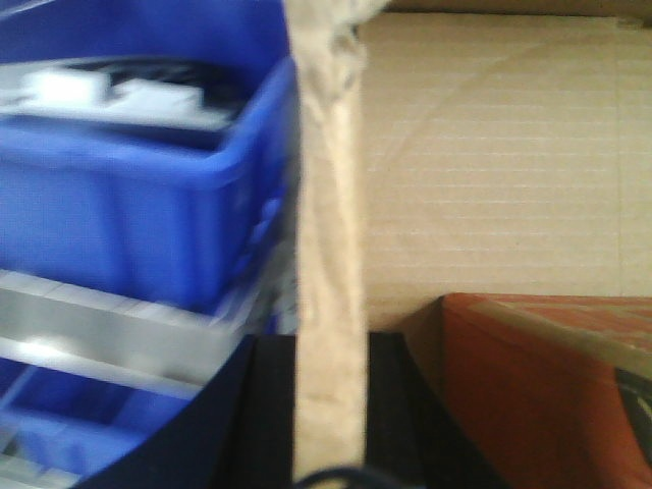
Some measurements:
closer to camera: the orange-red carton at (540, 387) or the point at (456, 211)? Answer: The orange-red carton at (540, 387)
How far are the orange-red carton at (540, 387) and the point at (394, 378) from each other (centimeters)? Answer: 14.4 centimeters
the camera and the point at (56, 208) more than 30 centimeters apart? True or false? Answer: True
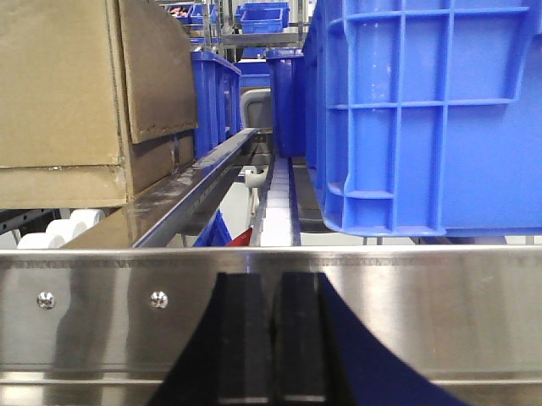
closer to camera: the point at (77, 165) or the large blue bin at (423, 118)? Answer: The large blue bin at (423, 118)
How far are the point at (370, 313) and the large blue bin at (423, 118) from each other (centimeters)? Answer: 12.9 centimeters
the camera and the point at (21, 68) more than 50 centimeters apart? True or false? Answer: False
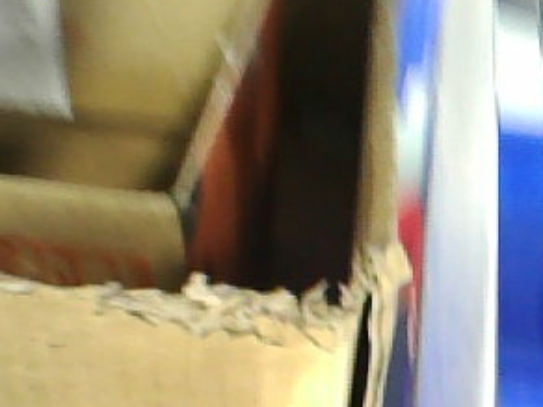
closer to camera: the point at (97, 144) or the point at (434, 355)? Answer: The point at (434, 355)
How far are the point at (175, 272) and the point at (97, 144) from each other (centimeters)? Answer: 19.6 centimeters
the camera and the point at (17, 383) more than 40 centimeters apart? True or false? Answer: False
